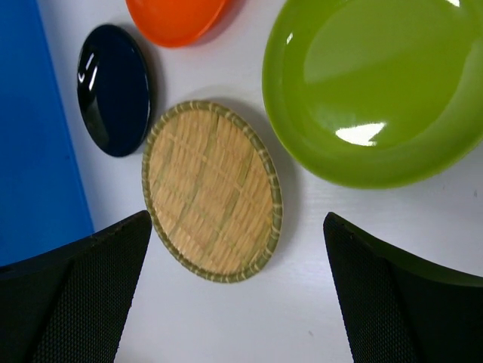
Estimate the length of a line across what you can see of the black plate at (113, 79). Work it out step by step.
Real size ~ 14.5 cm
Edge pixels: (111, 25), (116, 155)
Size in the image = sqrt((116 - 111)**2 + (155 - 25)**2) = 130 px
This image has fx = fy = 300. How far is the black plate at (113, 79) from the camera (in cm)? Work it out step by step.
Depth = focal length * real size / size in the image = 300 * 14.5 / 130 = 33.5 cm
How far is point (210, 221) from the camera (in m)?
0.301
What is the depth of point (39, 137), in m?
0.408
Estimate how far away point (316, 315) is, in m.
0.260
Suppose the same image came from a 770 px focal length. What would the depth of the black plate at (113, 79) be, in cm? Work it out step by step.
Depth = focal length * real size / size in the image = 770 * 14.5 / 130 = 85.9 cm
